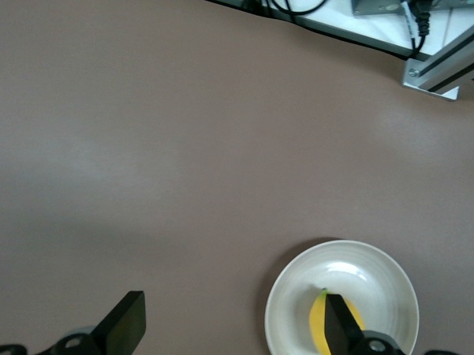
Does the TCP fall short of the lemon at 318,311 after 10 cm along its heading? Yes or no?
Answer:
yes
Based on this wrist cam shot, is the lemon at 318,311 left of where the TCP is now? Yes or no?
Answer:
no
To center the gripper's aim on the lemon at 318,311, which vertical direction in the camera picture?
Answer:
down
